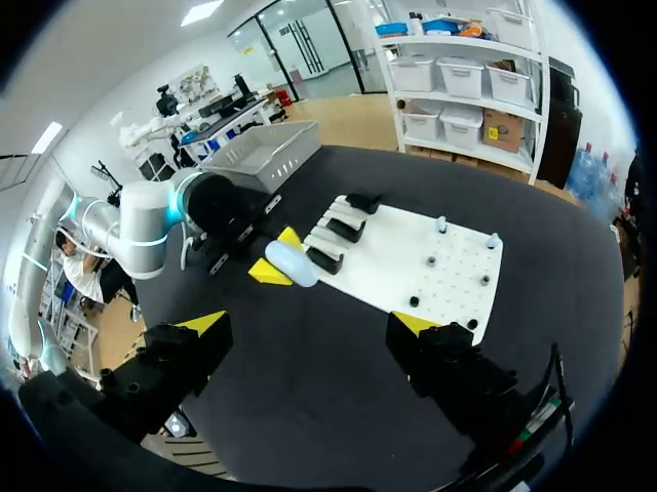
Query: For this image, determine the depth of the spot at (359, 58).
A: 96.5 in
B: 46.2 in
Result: A: 96.5 in
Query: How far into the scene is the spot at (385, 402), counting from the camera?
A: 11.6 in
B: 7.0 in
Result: B: 7.0 in
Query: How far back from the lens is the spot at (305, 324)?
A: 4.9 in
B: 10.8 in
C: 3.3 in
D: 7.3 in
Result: B: 10.8 in
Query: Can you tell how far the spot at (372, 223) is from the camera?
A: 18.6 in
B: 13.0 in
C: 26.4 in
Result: B: 13.0 in
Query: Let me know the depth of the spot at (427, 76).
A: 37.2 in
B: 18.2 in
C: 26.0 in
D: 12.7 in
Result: A: 37.2 in
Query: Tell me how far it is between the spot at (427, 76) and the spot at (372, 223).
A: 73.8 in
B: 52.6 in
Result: B: 52.6 in
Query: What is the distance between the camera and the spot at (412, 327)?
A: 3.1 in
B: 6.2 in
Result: A: 3.1 in
